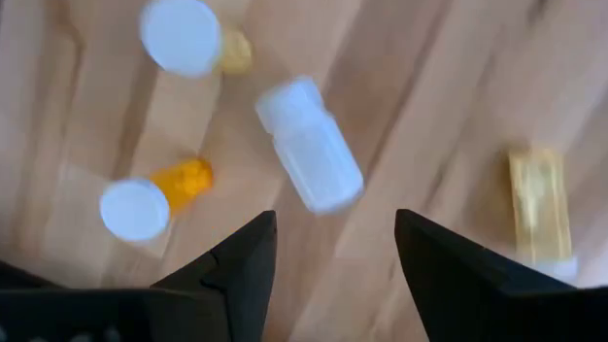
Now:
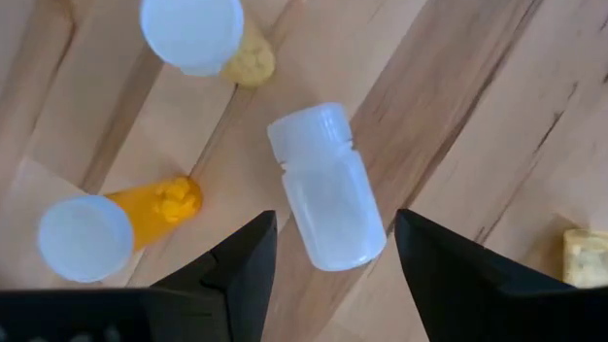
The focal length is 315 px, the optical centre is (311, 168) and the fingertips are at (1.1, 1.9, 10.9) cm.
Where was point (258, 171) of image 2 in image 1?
[253, 142]
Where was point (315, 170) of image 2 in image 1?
[298, 135]
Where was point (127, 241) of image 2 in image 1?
[165, 209]
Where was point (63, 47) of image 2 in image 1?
[73, 67]
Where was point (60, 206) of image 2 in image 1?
[114, 188]
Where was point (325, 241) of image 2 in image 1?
[317, 190]
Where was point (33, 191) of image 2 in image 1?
[76, 187]
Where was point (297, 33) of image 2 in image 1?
[265, 20]
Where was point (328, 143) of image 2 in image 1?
[305, 112]
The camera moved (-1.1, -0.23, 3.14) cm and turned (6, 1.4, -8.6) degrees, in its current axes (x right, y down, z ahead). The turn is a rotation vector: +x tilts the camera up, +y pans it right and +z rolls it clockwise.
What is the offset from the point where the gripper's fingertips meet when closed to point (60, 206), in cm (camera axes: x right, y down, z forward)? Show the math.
Match in image 1: (114, 188)
Lens distortion: small
Without the rotation = (114, 188) rotated by (-6, -1.4, 8.6) degrees = (98, 191)
Shift in x = 98 - 60 = 38 px
Pixels from centre = 98 - 311 = -213 px
Depth = (focal length * move right - pixels from centre * move ahead) / shift = (315 * (-1.1) - (-213) * 3.14) / 38 = (-346.5 - (-668.82)) / 38 = 322.32 / 38 = 8.5 cm
Right of the camera = (x - centre x) * depth / focal length = (60 - 311) * 8.5 / 315 = -6.8 cm
Down from the camera = (y - centre y) * depth / focal length = (206 - 168) * 8.5 / 315 = 1.0 cm
Offset = (right, down, depth) - fingertips = (-6.8, 1.0, 8.5) - (1.1, 1.9, 10.9) = (-7.9, -0.9, -2.4) cm
Between the fingers? no
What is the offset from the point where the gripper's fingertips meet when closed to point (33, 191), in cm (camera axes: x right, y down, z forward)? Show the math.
Match in image 1: (76, 187)
Lens distortion: small
Without the rotation = (76, 187) rotated by (-6, -1.4, 8.6) degrees = (60, 184)
Shift in x = 60 - 33 = 27 px
Pixels from centre = 60 - 311 = -251 px
Depth = (focal length * move right - pixels from centre * move ahead) / shift = (315 * (-1.1) - (-251) * 3.14) / 27 = (-346.5 - (-788.14)) / 27 = 441.64 / 27 = 16.4 cm
Right of the camera: about -14.7 cm
Down from the camera: about 1.2 cm
Offset = (right, down, depth) - fingertips = (-14.7, 1.2, 16.4) - (1.1, 1.9, 10.9) = (-15.8, -0.7, 5.5) cm
Between the fingers? no
